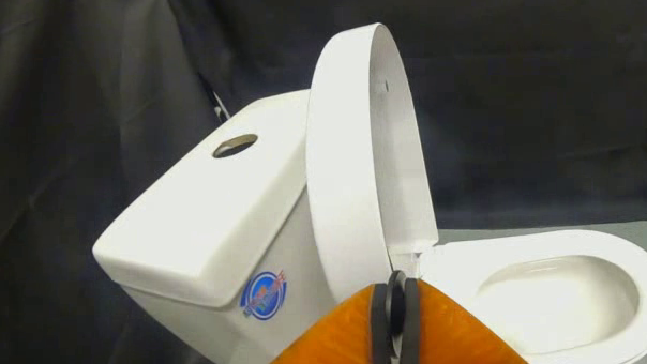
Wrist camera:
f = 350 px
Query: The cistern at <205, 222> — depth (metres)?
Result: 0.239 m
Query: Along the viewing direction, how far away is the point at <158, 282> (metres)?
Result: 0.217 m
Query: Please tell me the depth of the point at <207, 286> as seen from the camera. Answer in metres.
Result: 0.204 m
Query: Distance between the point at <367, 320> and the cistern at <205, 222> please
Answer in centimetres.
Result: 16.0 cm
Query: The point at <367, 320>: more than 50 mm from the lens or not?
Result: yep
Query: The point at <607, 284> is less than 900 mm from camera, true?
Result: yep
